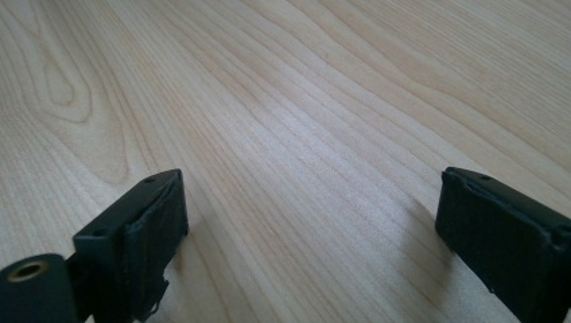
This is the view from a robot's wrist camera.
Comparing how far point (251,35) and point (446,181) are from the camera, the farther is point (251,35).
Relative to the camera, point (375,267) sits at a depth of 9.5 cm.
Going straight from point (375,267) to point (458,298) covers 2.7 cm.
Between point (458,298) and point (298,143), the lens is nearest to point (458,298).
